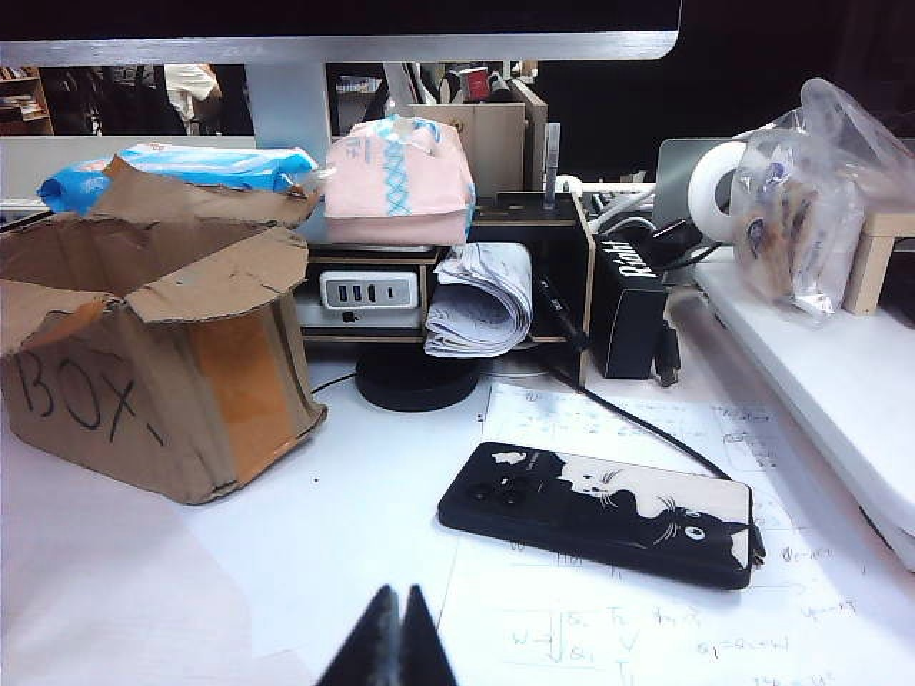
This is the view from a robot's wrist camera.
The box located at [157, 372]: nearer than 7 inches to the end effector's fingertips? True or false? False
Relative to the gripper, is the black phone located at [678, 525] on the left? True or false? False
How far must I push the gripper forward so the fingertips line up with the black phone? 7.3 inches
